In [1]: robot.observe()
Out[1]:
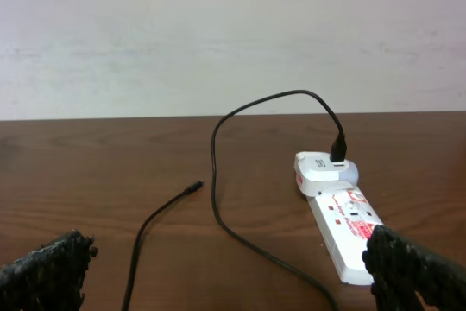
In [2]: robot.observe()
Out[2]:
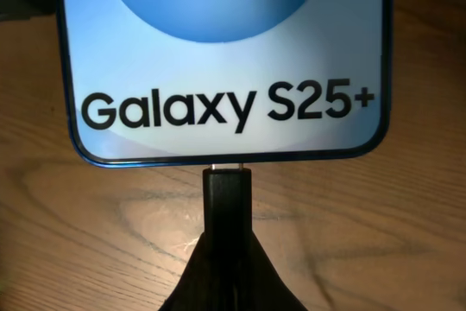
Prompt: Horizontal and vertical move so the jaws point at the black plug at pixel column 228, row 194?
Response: right: 0 cm; up: 3 cm

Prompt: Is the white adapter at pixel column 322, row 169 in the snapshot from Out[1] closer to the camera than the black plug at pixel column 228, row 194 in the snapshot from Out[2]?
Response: no

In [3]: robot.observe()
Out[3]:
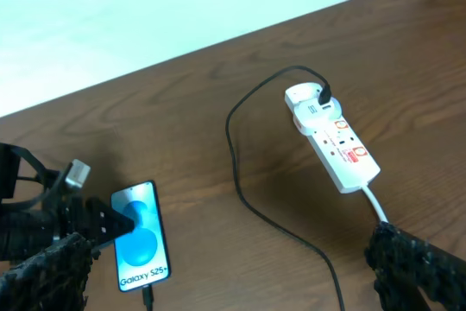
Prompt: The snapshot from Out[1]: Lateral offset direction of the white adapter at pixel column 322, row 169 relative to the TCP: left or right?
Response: right

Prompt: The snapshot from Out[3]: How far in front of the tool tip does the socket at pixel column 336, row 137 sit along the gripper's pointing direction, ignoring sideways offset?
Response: 34 cm

